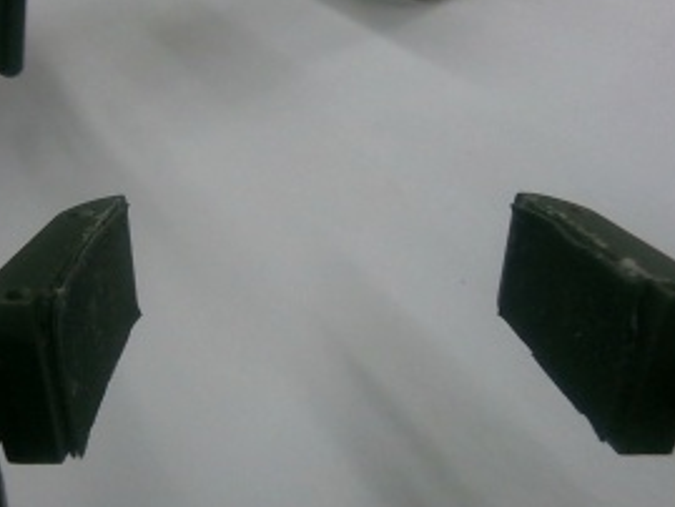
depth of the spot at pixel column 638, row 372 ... 8cm
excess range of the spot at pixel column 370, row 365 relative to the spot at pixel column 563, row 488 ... 3cm
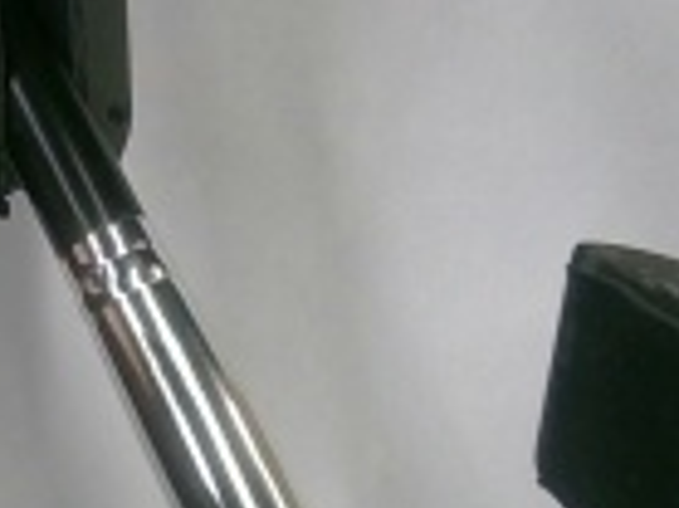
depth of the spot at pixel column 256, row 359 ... 19cm
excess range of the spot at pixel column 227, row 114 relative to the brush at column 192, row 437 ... 9cm
